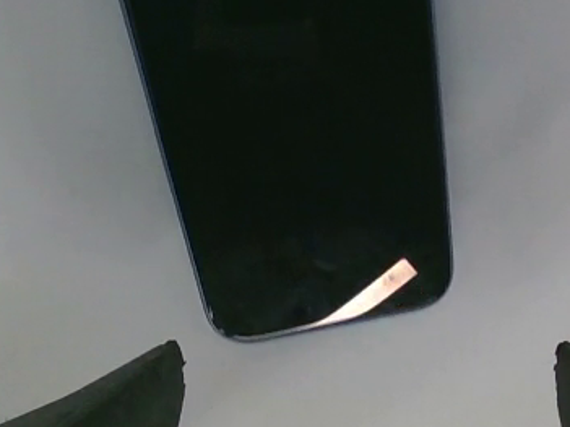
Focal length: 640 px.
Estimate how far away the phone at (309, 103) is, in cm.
15.5
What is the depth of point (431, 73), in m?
0.156
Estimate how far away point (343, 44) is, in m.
0.150
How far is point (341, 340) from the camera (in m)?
0.196
